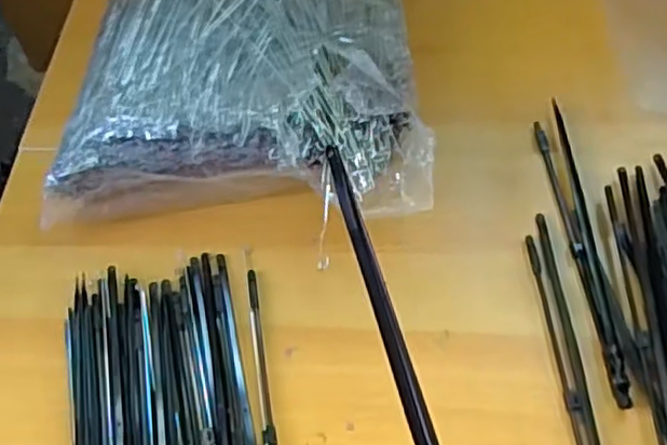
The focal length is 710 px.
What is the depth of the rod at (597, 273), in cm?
37.6
